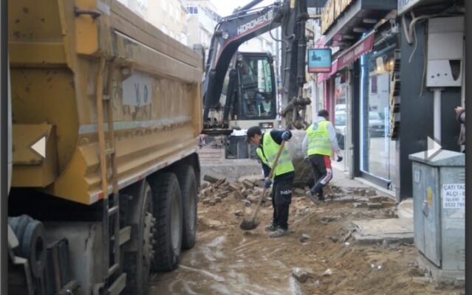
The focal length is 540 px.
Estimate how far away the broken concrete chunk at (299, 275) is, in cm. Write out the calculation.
Endpoints: (292, 269), (307, 279)
Physical span ≈ 19.7 cm
Apparent span = √((307 − 292)² + (279 − 269)²) = 18 px
Distance = focal length × physical span ÷ apparent span = 540 × 19.7 ÷ 18 = 591.0 cm
